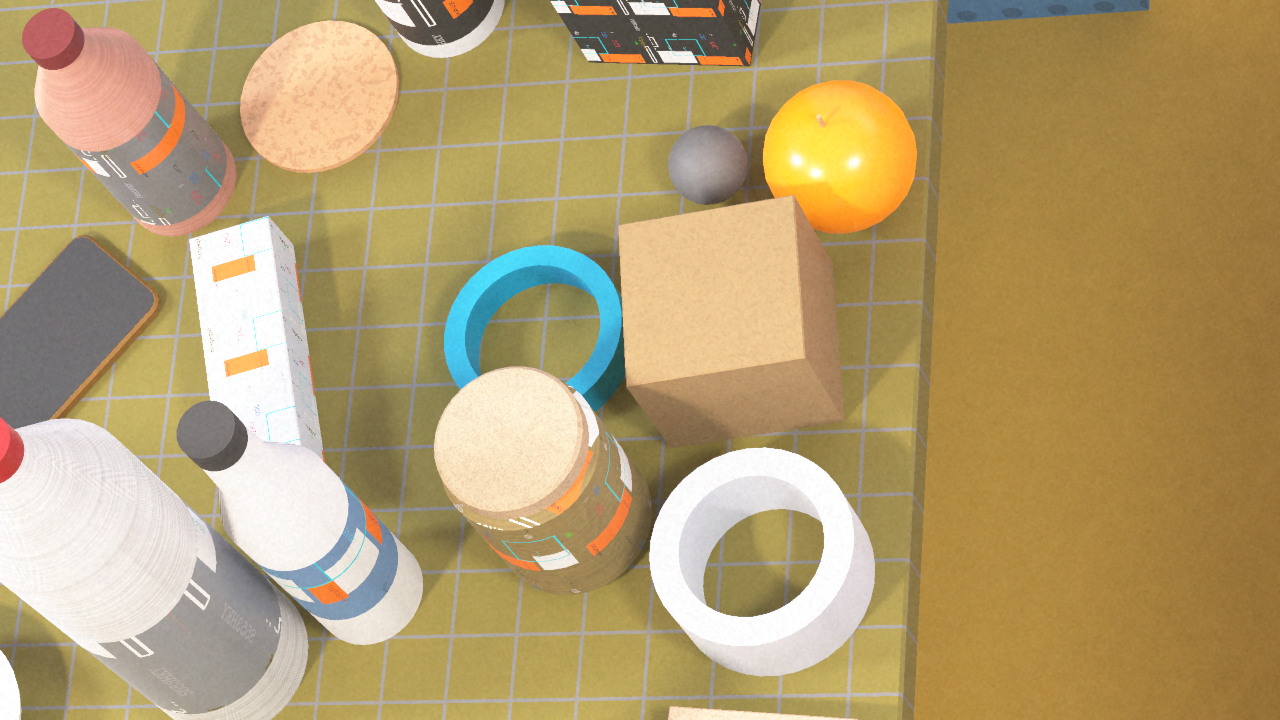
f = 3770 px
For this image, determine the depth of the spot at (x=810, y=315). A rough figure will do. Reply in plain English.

I'd estimate 192 centimetres.

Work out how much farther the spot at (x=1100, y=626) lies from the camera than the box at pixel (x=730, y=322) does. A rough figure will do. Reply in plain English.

The spot at (x=1100, y=626) is farther by 63 centimetres.

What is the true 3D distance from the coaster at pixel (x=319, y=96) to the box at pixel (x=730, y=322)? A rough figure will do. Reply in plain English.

Best guess: 34 centimetres.

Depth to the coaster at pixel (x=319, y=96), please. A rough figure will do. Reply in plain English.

The depth is 213 centimetres.

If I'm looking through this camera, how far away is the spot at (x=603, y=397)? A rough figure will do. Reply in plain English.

It's about 201 centimetres away.

